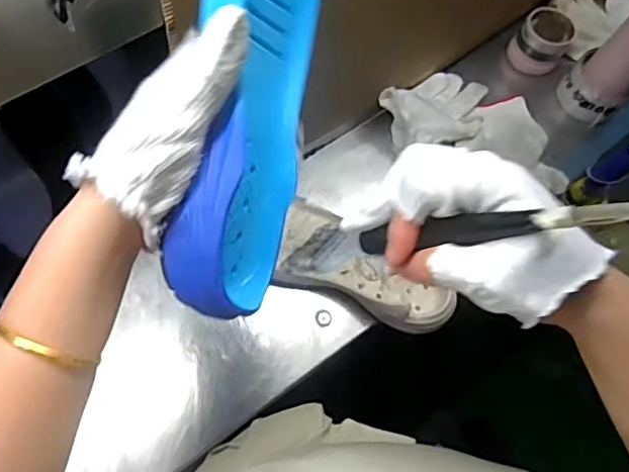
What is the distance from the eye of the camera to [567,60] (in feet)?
2.744

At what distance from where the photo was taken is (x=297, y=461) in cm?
32.3

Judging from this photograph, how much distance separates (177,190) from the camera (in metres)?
0.293

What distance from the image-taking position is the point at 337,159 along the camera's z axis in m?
0.749

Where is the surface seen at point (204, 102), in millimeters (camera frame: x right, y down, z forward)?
(-55, -67, 281)

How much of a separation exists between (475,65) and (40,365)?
2.429 feet

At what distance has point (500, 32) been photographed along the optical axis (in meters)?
0.837

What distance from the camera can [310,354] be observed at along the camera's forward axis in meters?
0.647

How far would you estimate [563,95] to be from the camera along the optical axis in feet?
2.658

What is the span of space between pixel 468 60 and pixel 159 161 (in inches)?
26.60

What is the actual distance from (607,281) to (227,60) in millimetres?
208

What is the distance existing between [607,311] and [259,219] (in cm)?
18.5

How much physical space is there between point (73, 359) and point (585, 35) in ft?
2.716

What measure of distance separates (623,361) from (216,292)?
0.646 feet

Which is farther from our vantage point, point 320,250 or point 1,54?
point 1,54

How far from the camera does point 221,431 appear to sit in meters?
0.612

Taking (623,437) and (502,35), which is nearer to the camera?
(623,437)

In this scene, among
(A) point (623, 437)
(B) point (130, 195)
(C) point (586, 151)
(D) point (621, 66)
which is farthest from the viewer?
(C) point (586, 151)

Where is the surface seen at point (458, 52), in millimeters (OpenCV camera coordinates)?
(199, -259, 818)

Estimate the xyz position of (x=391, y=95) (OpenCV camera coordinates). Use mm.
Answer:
(93, -173, 713)

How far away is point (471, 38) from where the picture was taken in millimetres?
818

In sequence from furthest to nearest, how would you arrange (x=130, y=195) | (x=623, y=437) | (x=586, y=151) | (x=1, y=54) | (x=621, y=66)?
(x=586, y=151) → (x=621, y=66) → (x=1, y=54) → (x=623, y=437) → (x=130, y=195)

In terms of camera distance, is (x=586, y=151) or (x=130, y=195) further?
(x=586, y=151)
